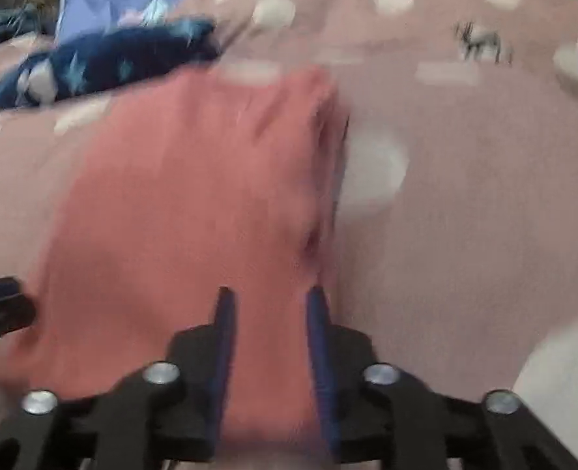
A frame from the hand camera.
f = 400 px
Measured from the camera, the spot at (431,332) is 166mm away.
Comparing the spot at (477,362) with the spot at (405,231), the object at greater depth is the spot at (405,231).
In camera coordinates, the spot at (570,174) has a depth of 197mm.
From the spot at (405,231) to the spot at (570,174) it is 115mm.
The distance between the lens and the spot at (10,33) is 898mm.
